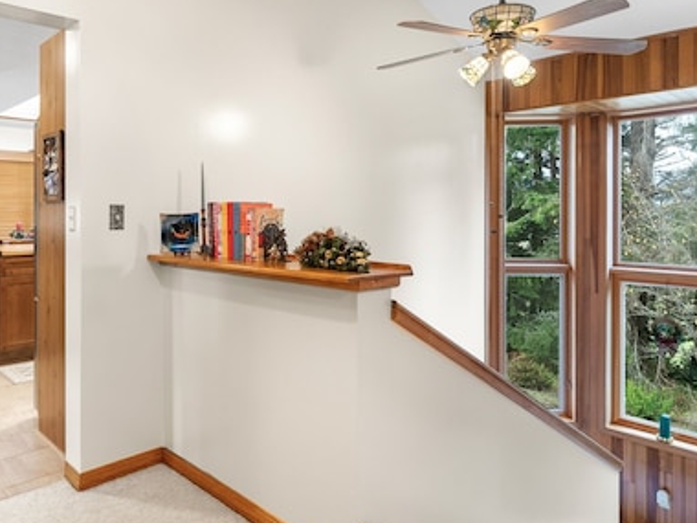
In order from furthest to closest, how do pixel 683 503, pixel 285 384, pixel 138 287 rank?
pixel 683 503 > pixel 138 287 > pixel 285 384

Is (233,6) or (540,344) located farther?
(540,344)

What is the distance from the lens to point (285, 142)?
3.49 m

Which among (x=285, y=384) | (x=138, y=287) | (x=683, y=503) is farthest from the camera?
(x=683, y=503)

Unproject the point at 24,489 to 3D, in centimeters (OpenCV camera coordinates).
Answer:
(-156, 109, 242)

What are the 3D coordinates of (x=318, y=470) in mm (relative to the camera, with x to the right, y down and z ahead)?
(-130, 781, 2074)

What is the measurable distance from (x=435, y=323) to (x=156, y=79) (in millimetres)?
3114

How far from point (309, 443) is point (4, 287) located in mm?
3603

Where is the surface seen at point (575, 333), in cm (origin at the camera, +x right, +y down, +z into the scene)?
(190, 59, 504)

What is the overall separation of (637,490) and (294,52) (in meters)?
4.28

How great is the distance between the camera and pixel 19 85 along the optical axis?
461cm

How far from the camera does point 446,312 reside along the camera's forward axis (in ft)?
15.8

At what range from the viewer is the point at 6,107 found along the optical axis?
209 inches

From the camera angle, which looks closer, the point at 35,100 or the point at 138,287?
the point at 138,287

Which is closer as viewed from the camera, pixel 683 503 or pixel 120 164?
pixel 120 164

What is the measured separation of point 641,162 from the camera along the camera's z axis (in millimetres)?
4832

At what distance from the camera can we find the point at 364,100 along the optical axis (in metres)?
4.10

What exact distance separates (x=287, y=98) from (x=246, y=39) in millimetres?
503

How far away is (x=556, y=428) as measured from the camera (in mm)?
2793

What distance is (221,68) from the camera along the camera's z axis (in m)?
2.94

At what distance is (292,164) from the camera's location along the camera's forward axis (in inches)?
141

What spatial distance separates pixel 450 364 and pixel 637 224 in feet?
11.1

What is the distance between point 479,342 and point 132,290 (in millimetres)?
3365
